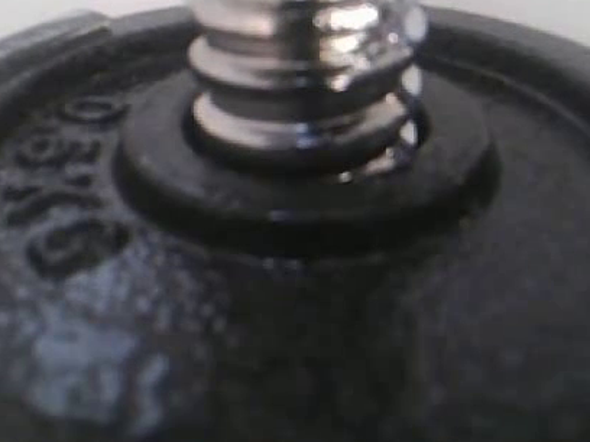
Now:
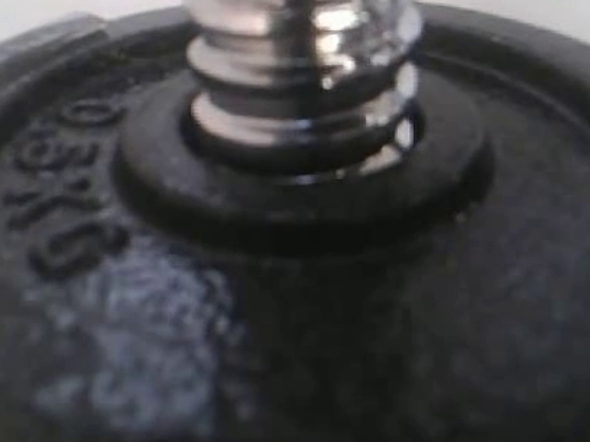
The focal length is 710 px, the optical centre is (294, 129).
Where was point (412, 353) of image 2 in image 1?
moved
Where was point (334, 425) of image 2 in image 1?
on the gripper
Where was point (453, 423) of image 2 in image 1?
on the gripper
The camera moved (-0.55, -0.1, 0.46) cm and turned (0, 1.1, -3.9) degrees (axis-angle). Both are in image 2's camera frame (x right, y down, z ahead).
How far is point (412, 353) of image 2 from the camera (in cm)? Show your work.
Match in image 1: it moved, so can't triangulate
Depth ≈ 7.2 cm
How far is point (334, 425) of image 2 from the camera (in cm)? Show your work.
Match in image 1: it moves with the camera, so can't triangulate
Depth ≈ 6.7 cm
